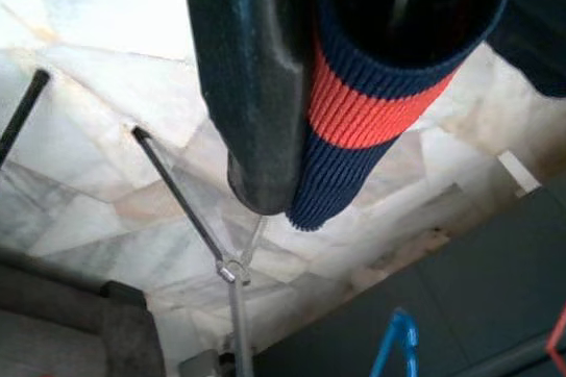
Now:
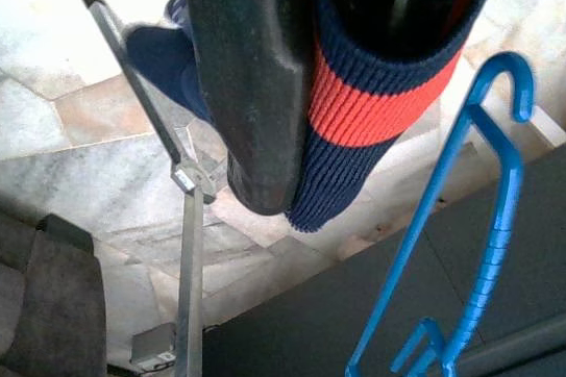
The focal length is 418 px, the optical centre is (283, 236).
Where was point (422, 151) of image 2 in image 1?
[415, 195]
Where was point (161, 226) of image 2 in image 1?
[198, 278]
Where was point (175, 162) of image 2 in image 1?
[217, 259]
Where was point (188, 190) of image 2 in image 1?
[230, 281]
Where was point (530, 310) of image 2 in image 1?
[504, 338]
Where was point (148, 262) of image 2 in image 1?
[189, 306]
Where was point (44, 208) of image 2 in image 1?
[105, 277]
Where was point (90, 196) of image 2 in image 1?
[141, 263]
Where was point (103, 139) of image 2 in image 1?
[151, 223]
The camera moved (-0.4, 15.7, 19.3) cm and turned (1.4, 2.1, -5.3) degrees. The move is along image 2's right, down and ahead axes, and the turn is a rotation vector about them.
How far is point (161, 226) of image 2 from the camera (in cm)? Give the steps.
Same point in image 1: (198, 278)
Lens distortion: small
With the camera's turn undone = (198, 278) rotated by (-1.4, -2.1, 5.3) degrees = (178, 280)
Shift in y = 280 - 226 = 54 px
Pixels from centre = 280 - 236 = 44 px
Depth = (focal length · move down - pixels from centre · move ahead) / shift = (418 · 15.7 - 44 · 19.3) / 54 = (6562.6 - 849.2) / 54 = 5713.4 / 54 = 105.8 cm
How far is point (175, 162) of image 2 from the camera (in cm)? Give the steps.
Same point in image 1: (217, 259)
Lens distortion: small
With the camera's turn undone = (217, 259) rotated by (-1.4, -2.1, 5.3) degrees = (199, 262)
Shift in y = 262 - 162 = 100 px
Pixels from centre = 262 - 236 = 26 px
Depth = (focal length · move down - pixels from centre · move ahead) / shift = (418 · 15.7 - 26 · 19.3) / 100 = (6562.6 - 501.8) / 100 = 6060.8 / 100 = 60.6 cm
